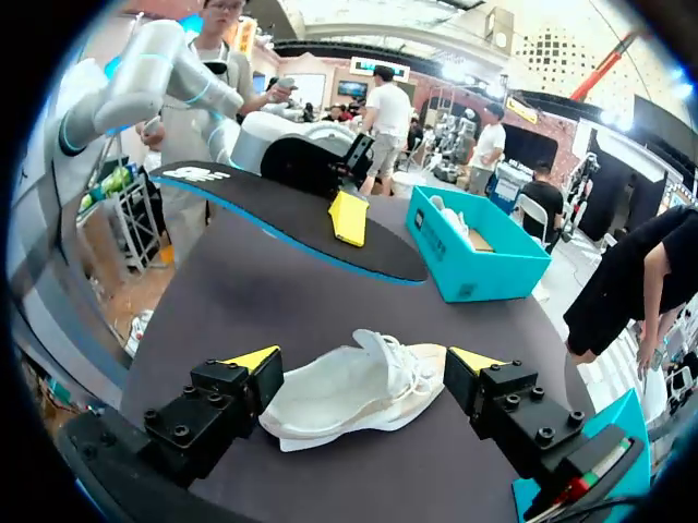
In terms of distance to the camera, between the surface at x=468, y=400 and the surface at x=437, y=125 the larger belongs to the surface at x=437, y=125.
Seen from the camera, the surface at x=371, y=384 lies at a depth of 23.9 centimeters.
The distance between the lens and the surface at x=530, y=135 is 423.2 centimeters.
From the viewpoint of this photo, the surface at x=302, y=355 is 34.3 centimeters away.
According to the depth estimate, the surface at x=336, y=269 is 52.3 centimeters from the camera.
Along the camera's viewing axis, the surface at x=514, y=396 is 5.7 centimeters out.
